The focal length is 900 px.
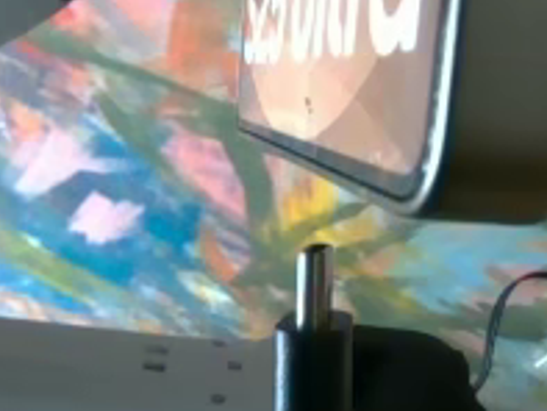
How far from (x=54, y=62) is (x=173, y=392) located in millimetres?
839

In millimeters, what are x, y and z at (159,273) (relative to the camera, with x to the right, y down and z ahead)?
(-181, 111, 1450)

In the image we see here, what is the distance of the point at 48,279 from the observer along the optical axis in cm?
152.5

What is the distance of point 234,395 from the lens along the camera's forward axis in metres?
0.319

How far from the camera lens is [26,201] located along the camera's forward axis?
134.4 cm

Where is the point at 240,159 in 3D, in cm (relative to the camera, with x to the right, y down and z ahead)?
(-4.2, -5.8, 118.1)

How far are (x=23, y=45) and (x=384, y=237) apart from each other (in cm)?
54.0

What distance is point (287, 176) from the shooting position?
1190 millimetres

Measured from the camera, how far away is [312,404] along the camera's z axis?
0.291 ft

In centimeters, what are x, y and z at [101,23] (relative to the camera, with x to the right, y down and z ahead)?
(-19.1, -20.1, 102.6)

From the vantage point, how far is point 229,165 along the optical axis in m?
1.196

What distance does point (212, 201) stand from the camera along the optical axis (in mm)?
1267

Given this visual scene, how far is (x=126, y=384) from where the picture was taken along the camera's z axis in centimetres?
31.6

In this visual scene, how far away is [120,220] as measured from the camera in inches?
52.97

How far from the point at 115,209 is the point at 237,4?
457 mm
